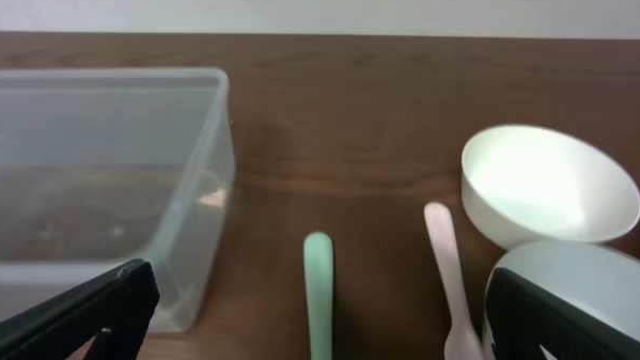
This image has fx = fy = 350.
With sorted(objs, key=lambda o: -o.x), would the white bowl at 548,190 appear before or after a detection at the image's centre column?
before
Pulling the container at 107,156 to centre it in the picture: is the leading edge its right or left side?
right
